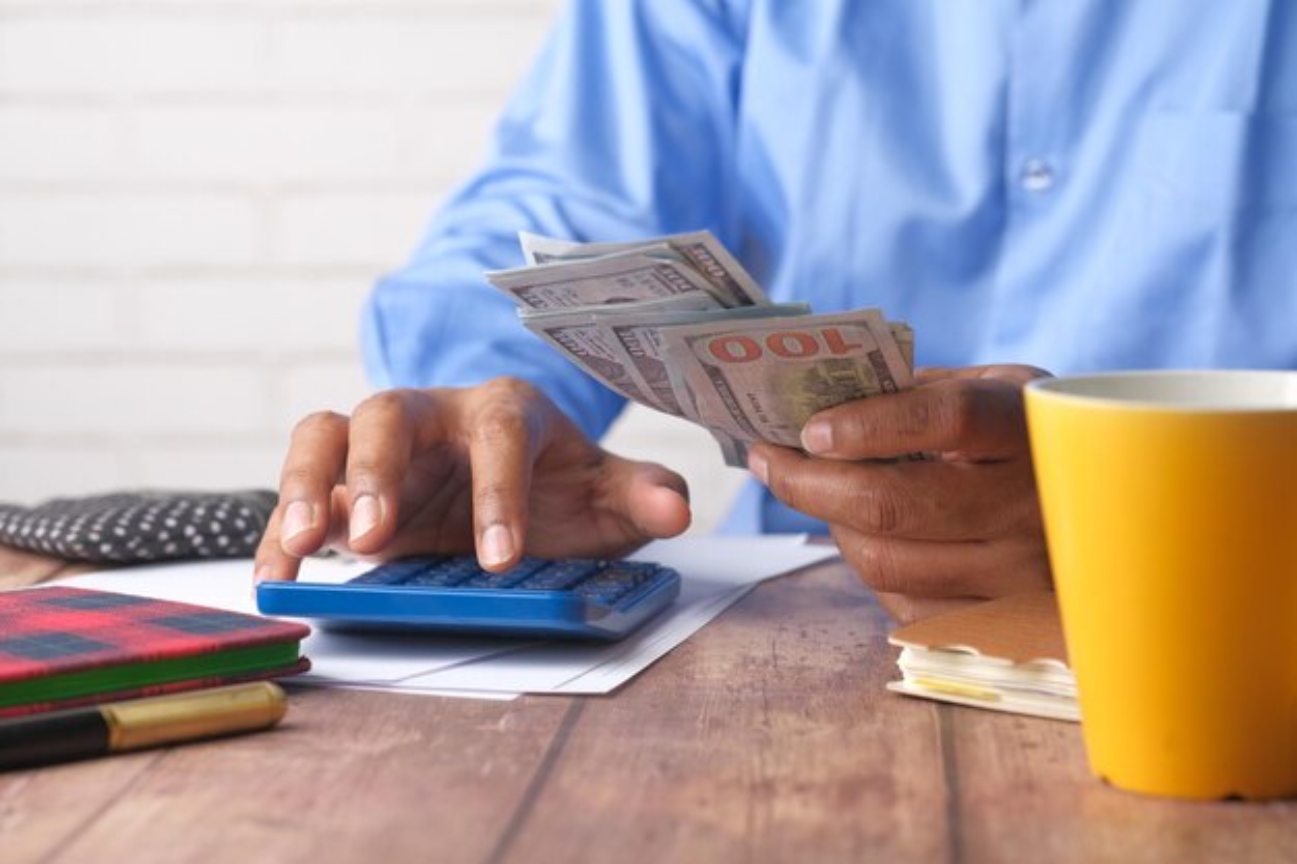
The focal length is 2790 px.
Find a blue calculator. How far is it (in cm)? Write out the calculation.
Pixel: (485, 597)
Endpoints: (257, 601), (676, 593)
Apparent size = sqrt((676 - 257)^2 + (601 - 593)^2) = 419 px
Real size: about 13.9 cm
Depth = focal length * real size / apparent size = 2790 * 13.9 / 419 = 92.6 cm
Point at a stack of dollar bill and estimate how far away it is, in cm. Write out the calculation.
Pixel: (703, 336)
Endpoints: (487, 274), (906, 386)
Apparent size = sqrt((906 - 487)^2 + (386 - 274)^2) = 434 px
Real size: about 14.6 cm
Depth = focal length * real size / apparent size = 2790 * 14.6 / 434 = 93.9 cm
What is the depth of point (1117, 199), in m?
1.36
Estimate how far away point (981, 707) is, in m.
0.84
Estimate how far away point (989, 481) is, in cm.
97.8
